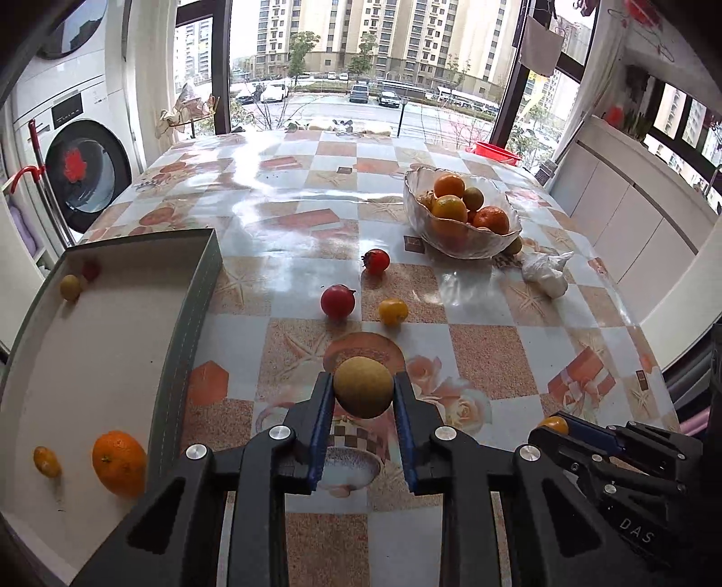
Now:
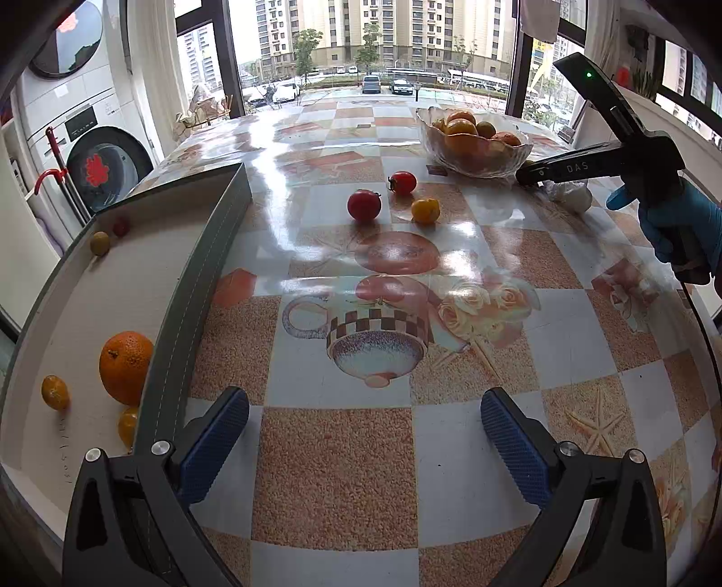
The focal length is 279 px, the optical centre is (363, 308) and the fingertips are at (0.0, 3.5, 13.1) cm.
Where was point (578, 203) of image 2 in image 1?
[552, 289]
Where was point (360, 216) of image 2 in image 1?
[332, 313]
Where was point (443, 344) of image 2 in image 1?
[398, 461]
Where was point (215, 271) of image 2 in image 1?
[189, 361]
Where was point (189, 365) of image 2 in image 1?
[174, 464]
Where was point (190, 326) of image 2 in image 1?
[171, 429]
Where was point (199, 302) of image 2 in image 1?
[176, 403]
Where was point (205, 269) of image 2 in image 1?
[180, 367]
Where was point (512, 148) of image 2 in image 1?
[499, 236]
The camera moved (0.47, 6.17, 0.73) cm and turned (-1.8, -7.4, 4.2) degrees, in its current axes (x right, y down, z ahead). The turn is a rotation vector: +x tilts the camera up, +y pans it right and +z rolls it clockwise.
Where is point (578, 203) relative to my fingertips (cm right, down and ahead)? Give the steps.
Same point in image 1: (552, 289)
Lens distortion: too large to triangulate
Depth by eye ≈ 19.5 cm
Right of the camera ≈ 20.8 cm
Down from the camera ≈ -10.2 cm
From the fingertips = (right, down, depth) - fingertips = (20.8, -10.2, 19.5) - (0.0, 3.5, 13.1) = (20.8, -13.7, 6.4) cm
If I closed now, would that point be between the fingertips? no
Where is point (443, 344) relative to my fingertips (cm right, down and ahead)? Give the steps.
Same point in image 1: (398, 461)
Lens distortion: too large to triangulate
Depth by eye ≈ 13.1 cm
Right of the camera = (x - centre x) * depth / focal length = (443 - 363) * 13.1 / 279 = 3.8 cm
Down from the camera = (y - centre y) * depth / focal length = (344 - 308) * 13.1 / 279 = 1.7 cm
From the fingertips = (right, down, depth) - fingertips = (3.8, 1.7, 13.1) - (0.0, 3.5, 13.1) = (3.8, -1.8, 0.0) cm
If I closed now, would that point be between the fingertips? maybe
